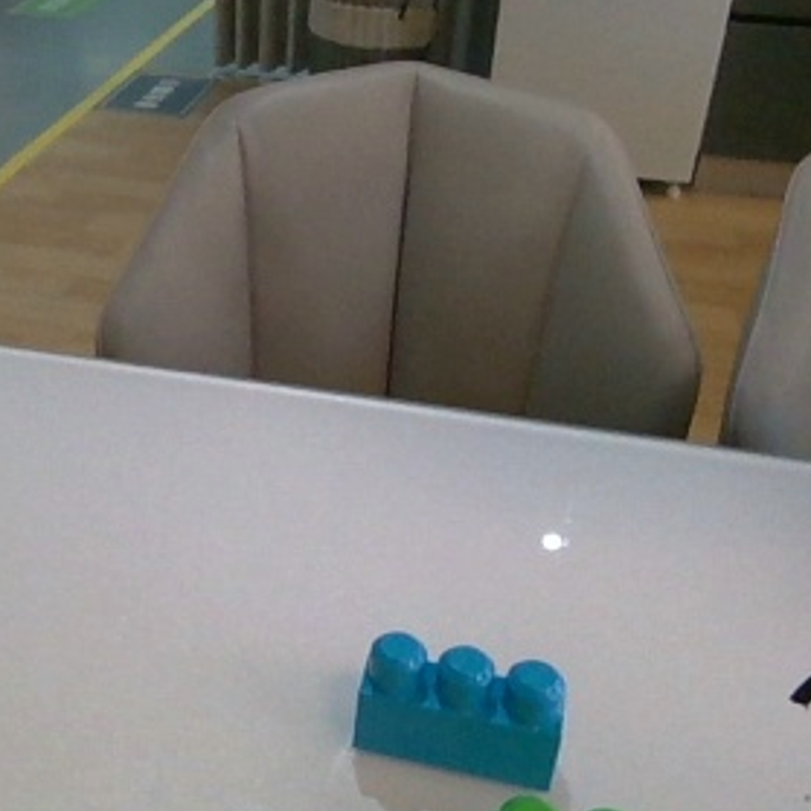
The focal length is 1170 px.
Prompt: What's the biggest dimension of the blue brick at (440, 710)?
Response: 0.090m

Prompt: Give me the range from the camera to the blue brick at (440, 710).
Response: 0.534m

